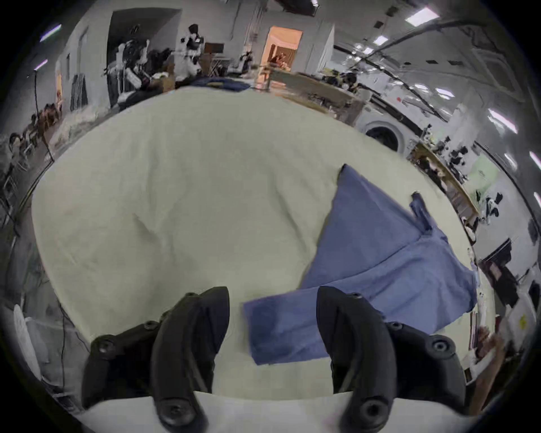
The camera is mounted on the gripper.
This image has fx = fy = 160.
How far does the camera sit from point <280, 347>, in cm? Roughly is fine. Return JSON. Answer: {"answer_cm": 13}
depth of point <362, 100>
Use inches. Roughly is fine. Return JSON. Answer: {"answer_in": 37}
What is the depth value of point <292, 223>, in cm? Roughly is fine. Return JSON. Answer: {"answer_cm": 22}
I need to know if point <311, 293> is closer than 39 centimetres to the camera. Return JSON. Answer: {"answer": true}
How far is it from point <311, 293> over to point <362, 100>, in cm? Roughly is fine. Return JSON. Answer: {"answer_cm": 147}
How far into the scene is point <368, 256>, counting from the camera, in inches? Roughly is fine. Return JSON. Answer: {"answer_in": 8}
